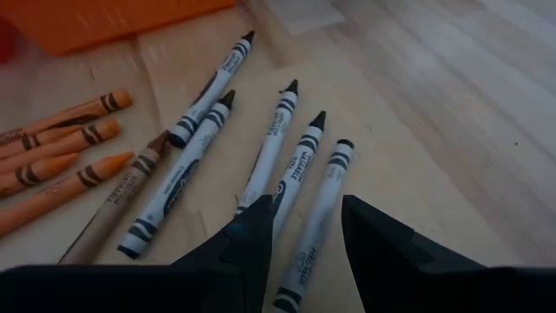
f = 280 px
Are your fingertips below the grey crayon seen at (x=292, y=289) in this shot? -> No.
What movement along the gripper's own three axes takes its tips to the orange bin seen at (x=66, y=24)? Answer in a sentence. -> The move that takes the tool tip to the orange bin seen at (x=66, y=24), in its own frame, is 13 cm to the left, 7 cm up and 8 cm forward.
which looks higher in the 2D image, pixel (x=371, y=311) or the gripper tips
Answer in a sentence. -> In the 2D image, the gripper tips appear higher than pixel (x=371, y=311).
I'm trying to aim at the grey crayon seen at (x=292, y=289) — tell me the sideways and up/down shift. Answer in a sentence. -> For a straight-on approach to the grey crayon seen at (x=292, y=289), shift the end effector 1 cm to the left and 2 cm down.
